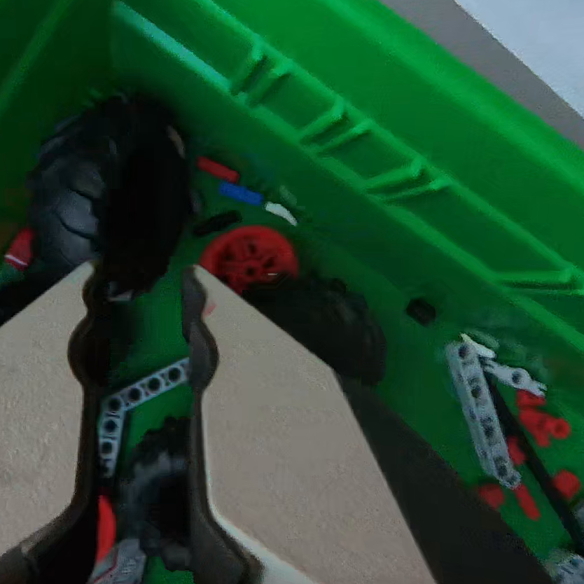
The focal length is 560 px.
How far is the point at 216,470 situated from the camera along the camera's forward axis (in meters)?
0.077

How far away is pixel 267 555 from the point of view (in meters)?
0.067

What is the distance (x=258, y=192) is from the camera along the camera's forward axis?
20.9cm

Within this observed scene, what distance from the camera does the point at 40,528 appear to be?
0.063m

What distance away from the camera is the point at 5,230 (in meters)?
0.166

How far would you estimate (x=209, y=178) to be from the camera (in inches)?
8.15

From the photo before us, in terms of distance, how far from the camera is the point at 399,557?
71 mm

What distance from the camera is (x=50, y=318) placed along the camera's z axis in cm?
10.0
